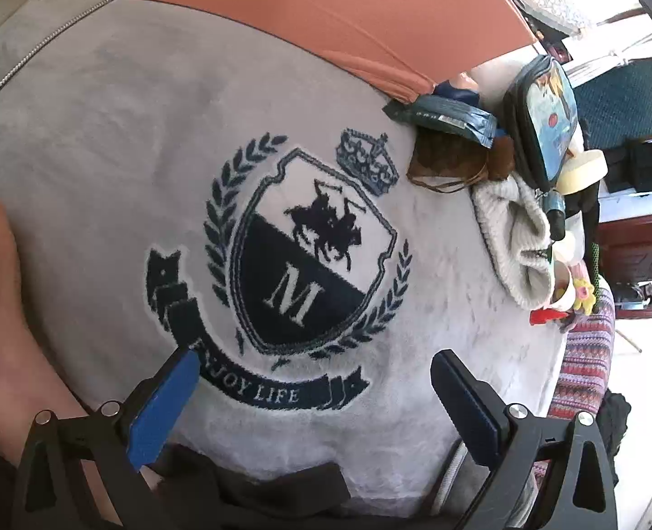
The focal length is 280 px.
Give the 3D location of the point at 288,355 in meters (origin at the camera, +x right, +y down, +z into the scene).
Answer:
(-0.016, 0.039, 0.116)

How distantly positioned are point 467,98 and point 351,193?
121 mm

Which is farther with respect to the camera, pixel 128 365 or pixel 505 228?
pixel 505 228

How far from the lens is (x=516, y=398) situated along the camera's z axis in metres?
0.23

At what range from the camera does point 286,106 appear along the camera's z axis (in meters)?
0.12

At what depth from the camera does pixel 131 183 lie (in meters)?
0.09

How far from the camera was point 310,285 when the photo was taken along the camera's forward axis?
123 mm

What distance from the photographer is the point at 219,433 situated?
9.7 cm

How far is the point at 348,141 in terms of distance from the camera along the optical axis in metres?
0.14

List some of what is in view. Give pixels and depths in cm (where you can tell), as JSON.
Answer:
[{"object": "patterned striped fabric", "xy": [584, 361]}, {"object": "dark blue foil packet", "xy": [443, 118], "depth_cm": 14.1}, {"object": "grey plush cushion", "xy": [130, 152], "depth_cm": 8.6}, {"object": "salmon-coloured container", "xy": [293, 12]}]

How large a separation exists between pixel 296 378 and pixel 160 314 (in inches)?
2.52

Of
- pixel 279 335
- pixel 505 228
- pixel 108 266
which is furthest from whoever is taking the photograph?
pixel 505 228

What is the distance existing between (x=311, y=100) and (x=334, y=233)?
0.07 m

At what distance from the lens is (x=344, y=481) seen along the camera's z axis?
0.12m

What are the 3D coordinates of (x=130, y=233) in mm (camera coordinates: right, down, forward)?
(-73, -12, 86)

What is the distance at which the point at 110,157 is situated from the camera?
82 mm

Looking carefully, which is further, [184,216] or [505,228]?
[505,228]
